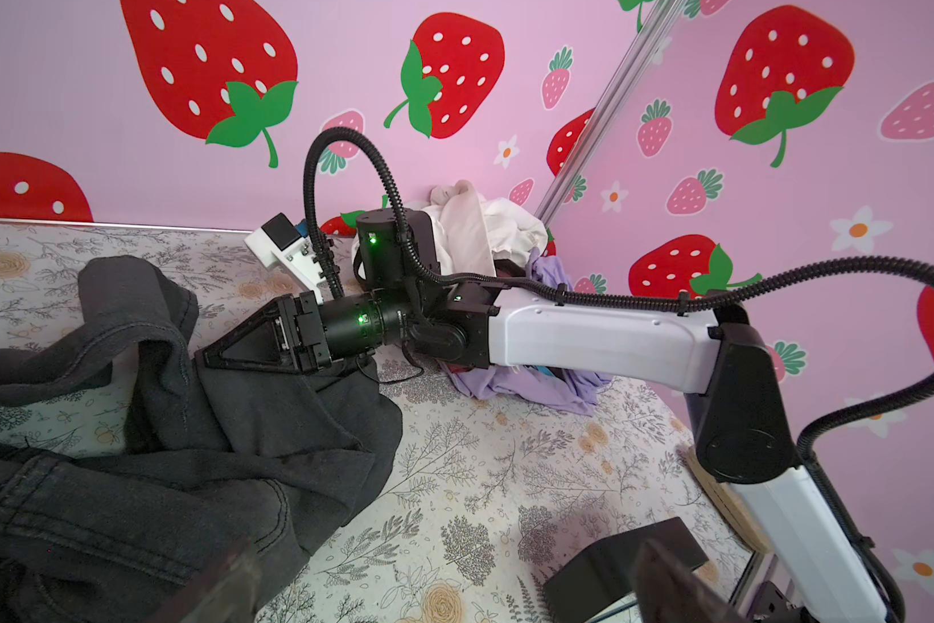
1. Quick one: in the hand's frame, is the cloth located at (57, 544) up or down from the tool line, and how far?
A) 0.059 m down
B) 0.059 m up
A)
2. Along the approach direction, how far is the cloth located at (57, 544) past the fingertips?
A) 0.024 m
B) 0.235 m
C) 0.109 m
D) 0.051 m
D)
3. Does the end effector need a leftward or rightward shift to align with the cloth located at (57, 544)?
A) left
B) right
A)
